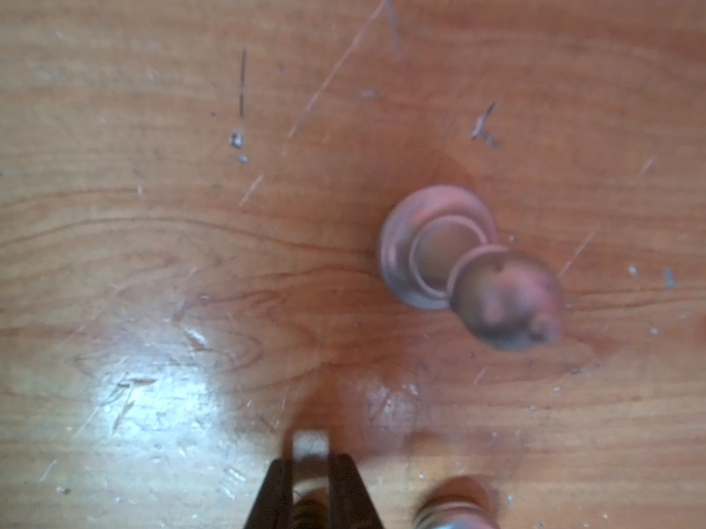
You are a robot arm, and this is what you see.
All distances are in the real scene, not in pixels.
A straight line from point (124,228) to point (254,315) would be 35 mm long.
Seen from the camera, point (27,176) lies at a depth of 69 mm.
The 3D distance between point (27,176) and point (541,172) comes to 112 mm.
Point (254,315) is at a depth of 84 mm.
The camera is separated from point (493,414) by 101 mm.
